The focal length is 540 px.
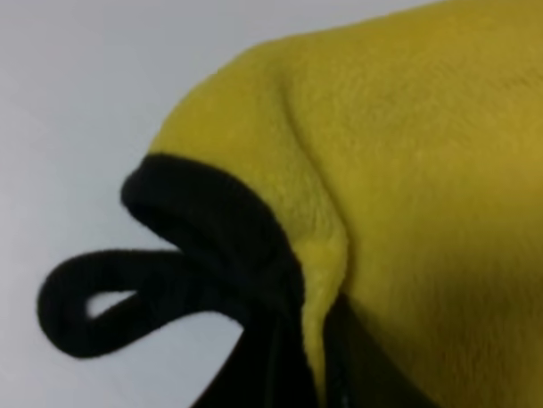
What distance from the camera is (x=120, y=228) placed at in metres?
0.122

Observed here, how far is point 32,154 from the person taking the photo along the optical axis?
0.400 feet

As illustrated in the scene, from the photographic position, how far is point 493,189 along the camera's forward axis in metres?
0.115

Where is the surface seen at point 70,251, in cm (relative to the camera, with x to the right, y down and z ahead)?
(-4.4, 1.0, 12.0)

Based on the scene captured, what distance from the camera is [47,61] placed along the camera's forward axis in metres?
0.125

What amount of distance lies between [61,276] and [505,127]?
100mm

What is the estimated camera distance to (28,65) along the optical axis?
0.408 feet

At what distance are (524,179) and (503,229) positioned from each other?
0.038ft

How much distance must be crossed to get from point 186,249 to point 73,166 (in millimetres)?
33

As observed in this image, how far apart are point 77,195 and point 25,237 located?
0.046ft

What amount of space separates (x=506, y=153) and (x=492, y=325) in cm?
3.6

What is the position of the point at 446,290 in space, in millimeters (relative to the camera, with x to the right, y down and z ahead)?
(37, 18, 115)

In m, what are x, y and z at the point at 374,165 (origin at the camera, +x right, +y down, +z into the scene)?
(0.022, -0.008, 0.114)

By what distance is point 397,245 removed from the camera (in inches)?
4.52

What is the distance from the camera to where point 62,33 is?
127 mm

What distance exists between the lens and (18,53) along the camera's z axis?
0.407ft

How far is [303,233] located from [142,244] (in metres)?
0.038

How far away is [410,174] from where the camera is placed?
114mm
